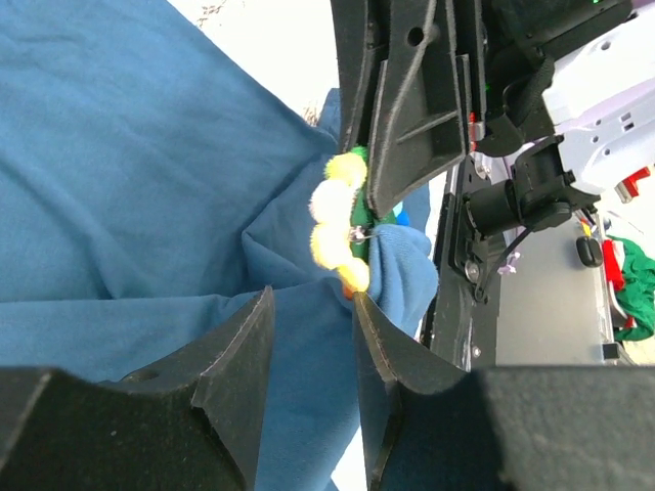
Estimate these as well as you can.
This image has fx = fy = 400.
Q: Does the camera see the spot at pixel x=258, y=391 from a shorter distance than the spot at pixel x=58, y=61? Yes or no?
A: yes
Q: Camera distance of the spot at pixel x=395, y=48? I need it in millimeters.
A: roughly 176 mm
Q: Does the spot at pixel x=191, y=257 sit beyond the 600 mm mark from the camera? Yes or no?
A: no
